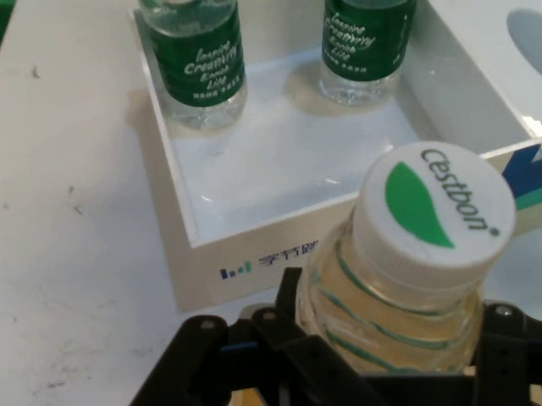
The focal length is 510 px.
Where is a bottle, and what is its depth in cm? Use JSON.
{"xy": [195, 34], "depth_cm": 31.3}
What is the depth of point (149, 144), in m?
0.397
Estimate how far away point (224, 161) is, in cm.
38.2
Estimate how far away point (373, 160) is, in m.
0.375
